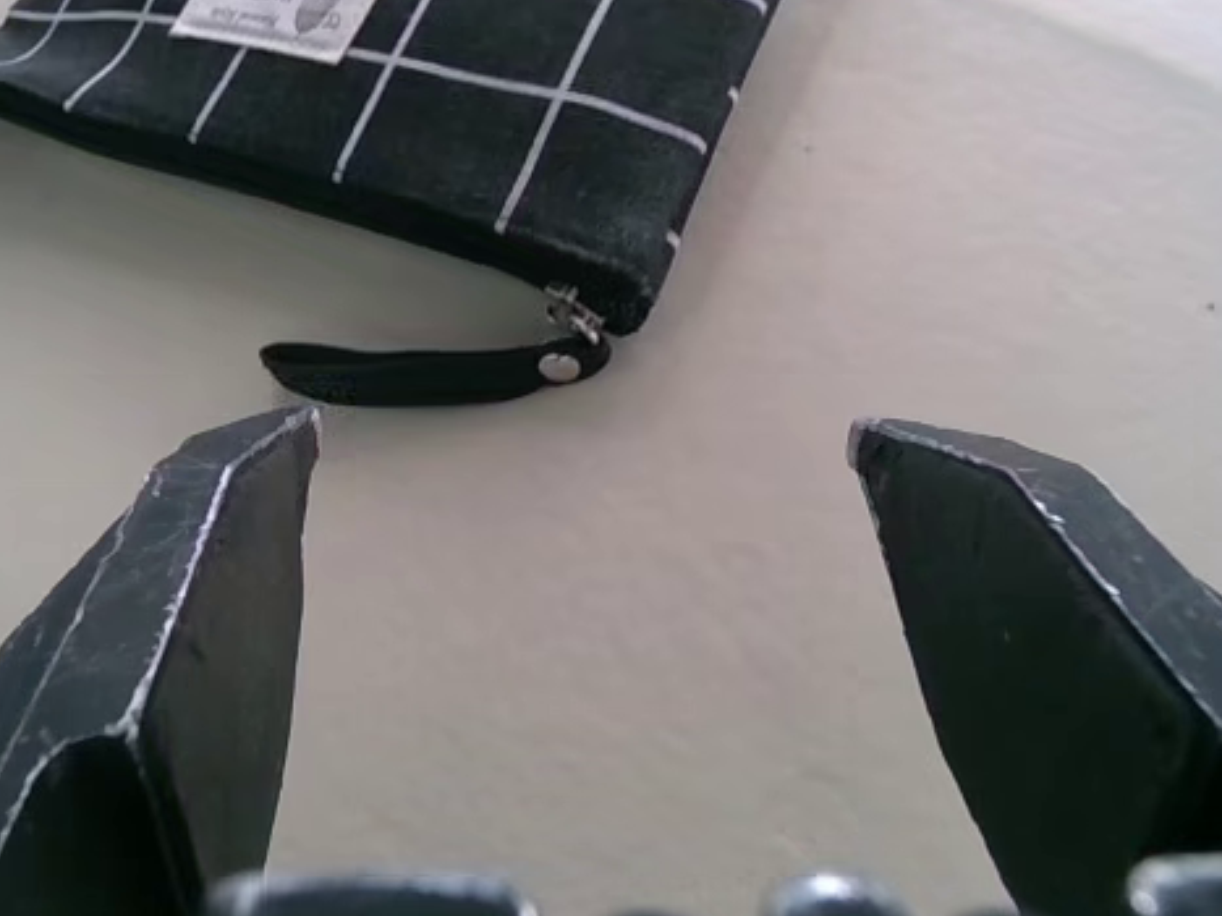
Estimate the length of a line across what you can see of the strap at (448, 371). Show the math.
Real size ≈ 6.6 cm
Edges: (276, 376), (603, 368)
Apparent size = √((603 − 276)² + (376 − 368)²) = 327 px
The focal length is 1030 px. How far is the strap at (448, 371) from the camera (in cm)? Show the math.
Distance = focal length × real size ÷ apparent size = 1030 × 6.6 ÷ 327 = 20.8 cm
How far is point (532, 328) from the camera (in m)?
0.197
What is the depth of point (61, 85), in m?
0.257
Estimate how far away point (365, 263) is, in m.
0.218
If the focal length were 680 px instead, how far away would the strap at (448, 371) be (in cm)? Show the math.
Distance = focal length × real size ÷ apparent size = 680 × 6.6 ÷ 327 = 13.7 cm
